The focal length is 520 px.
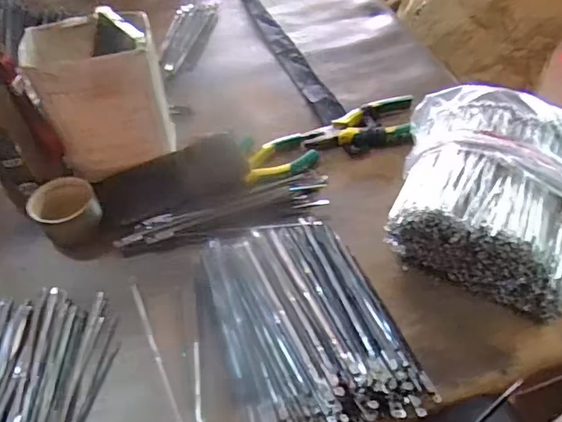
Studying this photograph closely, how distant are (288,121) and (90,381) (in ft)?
1.237

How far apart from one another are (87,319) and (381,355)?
27.1cm

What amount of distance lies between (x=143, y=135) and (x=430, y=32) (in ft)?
2.639

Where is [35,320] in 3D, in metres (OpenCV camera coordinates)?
(-0.227, 0.102, 0.484)

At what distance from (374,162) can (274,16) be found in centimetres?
37.3

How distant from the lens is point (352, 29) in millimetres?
804

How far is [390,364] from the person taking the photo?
42.6cm

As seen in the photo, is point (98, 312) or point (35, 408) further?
point (98, 312)

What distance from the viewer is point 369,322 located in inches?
17.89

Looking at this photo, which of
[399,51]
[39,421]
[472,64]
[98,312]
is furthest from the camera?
[472,64]

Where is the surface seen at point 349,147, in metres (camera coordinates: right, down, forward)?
(0.082, -0.076, 0.610)

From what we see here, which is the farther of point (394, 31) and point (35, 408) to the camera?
point (394, 31)

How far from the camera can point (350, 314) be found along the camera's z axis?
1.495 feet

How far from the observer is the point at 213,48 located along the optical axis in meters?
0.789

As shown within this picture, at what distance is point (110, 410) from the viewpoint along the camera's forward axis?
1.426 ft

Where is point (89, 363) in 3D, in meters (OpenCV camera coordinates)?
(-0.168, 0.134, 0.457)

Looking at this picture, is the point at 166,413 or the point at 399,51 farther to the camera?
the point at 399,51

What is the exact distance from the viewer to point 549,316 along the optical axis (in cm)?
45.1

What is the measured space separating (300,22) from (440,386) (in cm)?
60.4

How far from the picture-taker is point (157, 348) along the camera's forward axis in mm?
467

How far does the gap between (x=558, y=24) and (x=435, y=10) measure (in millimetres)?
254

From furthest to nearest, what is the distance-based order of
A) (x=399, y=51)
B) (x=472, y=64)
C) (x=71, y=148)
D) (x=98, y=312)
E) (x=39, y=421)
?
(x=472, y=64)
(x=399, y=51)
(x=71, y=148)
(x=98, y=312)
(x=39, y=421)

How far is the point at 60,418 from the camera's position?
0.422 meters
